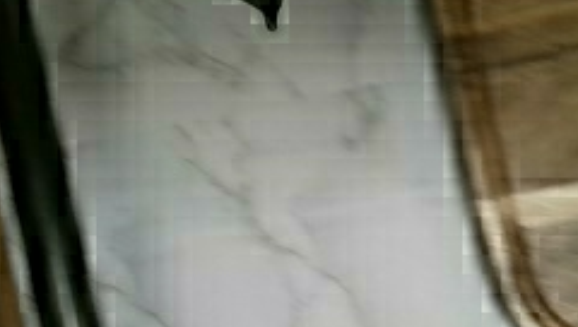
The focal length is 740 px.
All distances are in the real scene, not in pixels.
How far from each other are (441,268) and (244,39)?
5.50 inches

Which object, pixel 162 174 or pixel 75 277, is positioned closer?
pixel 75 277

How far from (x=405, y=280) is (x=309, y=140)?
0.078 metres

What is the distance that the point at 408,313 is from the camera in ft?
1.111

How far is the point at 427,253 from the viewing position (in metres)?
0.339

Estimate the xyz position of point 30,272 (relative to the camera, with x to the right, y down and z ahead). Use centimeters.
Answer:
(-9.3, 3.9, 26.9)

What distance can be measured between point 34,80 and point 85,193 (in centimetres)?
8.5

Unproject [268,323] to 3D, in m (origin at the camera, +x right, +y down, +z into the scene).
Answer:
(-0.009, 0.074, 0.342)

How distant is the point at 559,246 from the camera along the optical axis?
0.323m

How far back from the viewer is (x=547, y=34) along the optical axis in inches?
12.89

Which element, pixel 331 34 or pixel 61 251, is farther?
pixel 331 34

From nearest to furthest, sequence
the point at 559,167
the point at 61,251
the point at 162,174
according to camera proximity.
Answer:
the point at 61,251 → the point at 559,167 → the point at 162,174

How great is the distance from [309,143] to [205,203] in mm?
56

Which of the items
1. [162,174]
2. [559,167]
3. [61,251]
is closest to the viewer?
[61,251]

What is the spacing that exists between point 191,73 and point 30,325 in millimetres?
139

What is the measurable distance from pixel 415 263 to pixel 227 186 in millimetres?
94

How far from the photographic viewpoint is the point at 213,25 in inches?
13.70

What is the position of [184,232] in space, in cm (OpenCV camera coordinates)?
(-4.9, 3.2, 34.6)

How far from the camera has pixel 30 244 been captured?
10.56 inches

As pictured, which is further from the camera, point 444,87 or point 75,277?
point 444,87

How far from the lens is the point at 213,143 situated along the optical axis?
0.346 metres

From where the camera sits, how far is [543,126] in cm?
32.6

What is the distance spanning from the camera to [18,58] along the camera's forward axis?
0.275 meters
